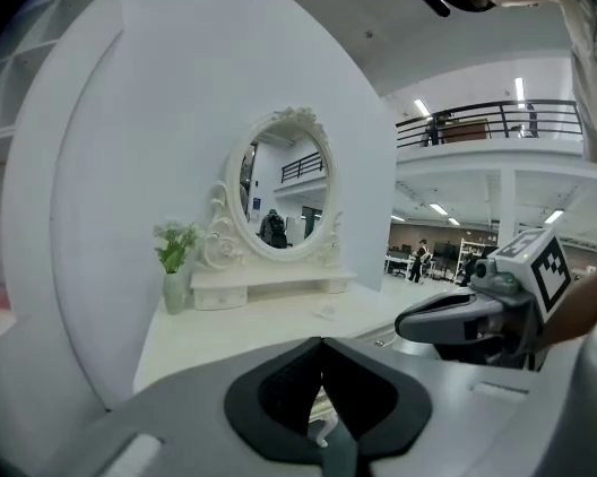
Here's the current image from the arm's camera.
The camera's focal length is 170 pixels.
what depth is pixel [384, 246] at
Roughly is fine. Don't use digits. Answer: One hundred twenty-six centimetres.
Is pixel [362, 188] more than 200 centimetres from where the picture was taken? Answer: No.
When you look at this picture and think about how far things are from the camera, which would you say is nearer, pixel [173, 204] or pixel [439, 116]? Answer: Pixel [173, 204].
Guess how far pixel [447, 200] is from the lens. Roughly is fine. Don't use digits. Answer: Three hundred eighty-five centimetres.
